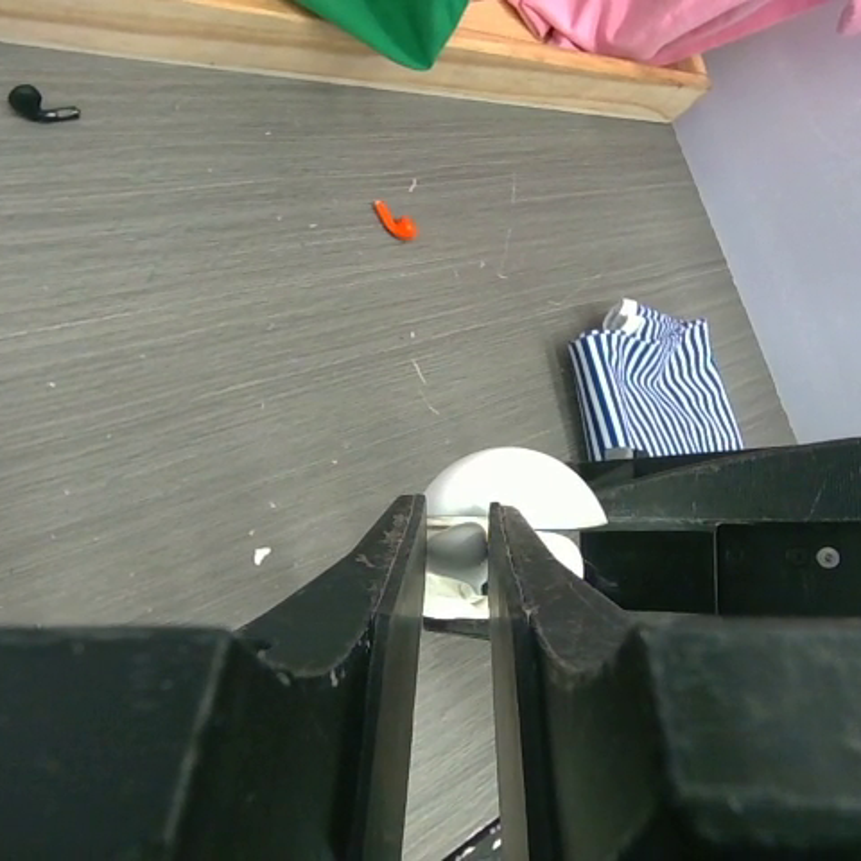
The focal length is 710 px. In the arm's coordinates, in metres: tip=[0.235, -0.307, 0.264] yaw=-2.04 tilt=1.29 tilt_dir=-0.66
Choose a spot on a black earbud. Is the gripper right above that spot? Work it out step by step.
Black earbud: at (26, 99)
Spot straight below the gripper: (185, 608)
Offset right in the image ~ -0.116 m
Offset up in the image ~ 0.240 m
Image right, in the arm's axes = (cos(yaw), sin(yaw)) = (cos(-2.04), sin(-2.04)) = (-0.452, -0.892)
Image up, in the arm's axes = (-sin(yaw), cos(yaw)) = (0.892, -0.452)
Move = offset right * image right + offset up * image up = -0.116 * (-0.452, -0.892) + 0.240 * (0.892, -0.452) = (0.267, -0.005) m
Target = tip + move = (0.235, -0.307) + (0.267, -0.005) = (0.502, -0.312) m
Length of the move = sqrt(0.267**2 + (-0.005)**2) = 0.267 m
Lined up (within 0.02 m)? 0.267 >= 0.02, so no
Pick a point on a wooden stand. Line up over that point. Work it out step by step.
Wooden stand: at (492, 61)
Spot straight below the gripper: (185, 608)
Offset right in the image ~ 0.144 m
Offset up in the image ~ 0.385 m
Image right, in the arm's axes = (cos(yaw), sin(yaw)) = (cos(-2.04), sin(-2.04)) = (-0.452, -0.892)
Image up, in the arm's axes = (-sin(yaw), cos(yaw)) = (0.892, -0.452)
Move = offset right * image right + offset up * image up = 0.144 * (-0.452, -0.892) + 0.385 * (0.892, -0.452) = (0.278, -0.302) m
Target = tip + move = (0.235, -0.307) + (0.278, -0.302) = (0.513, -0.609) m
Length of the move = sqrt(0.278**2 + (-0.302)**2) = 0.410 m
Already lined up (within 0.02 m)? 0.410 >= 0.02, so no
